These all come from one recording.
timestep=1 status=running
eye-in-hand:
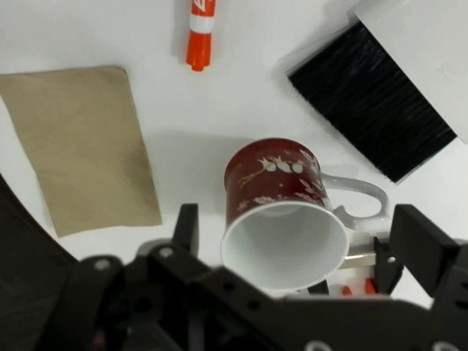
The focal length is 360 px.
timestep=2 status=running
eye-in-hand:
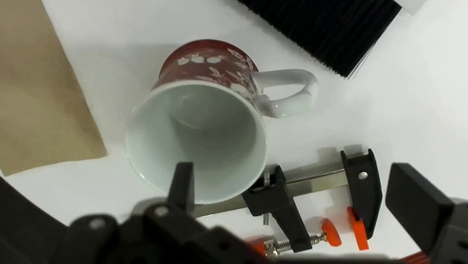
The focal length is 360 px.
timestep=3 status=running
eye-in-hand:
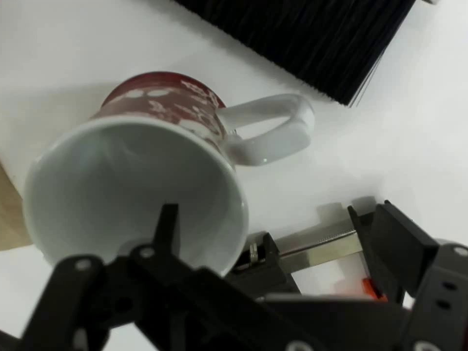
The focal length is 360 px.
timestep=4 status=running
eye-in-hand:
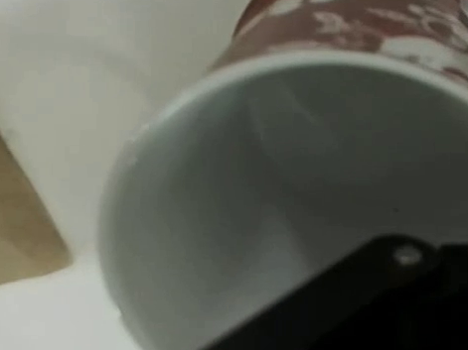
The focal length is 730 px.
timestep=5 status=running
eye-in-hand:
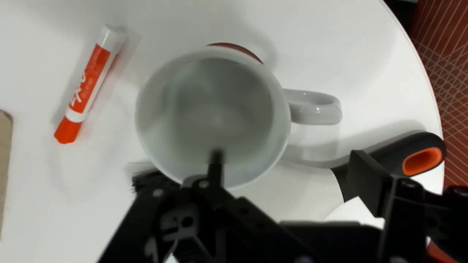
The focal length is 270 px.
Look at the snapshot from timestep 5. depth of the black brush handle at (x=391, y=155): 10 inches
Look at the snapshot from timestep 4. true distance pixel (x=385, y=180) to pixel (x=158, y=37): 3 inches
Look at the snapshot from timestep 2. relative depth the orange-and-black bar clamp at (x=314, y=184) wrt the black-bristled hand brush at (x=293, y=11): 3 inches
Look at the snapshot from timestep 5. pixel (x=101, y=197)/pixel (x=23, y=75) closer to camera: pixel (x=23, y=75)
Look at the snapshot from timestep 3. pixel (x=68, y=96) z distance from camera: 8 inches
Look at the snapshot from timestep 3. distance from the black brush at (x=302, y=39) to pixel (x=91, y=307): 6 inches
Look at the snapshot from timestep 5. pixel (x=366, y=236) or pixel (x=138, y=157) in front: pixel (x=366, y=236)
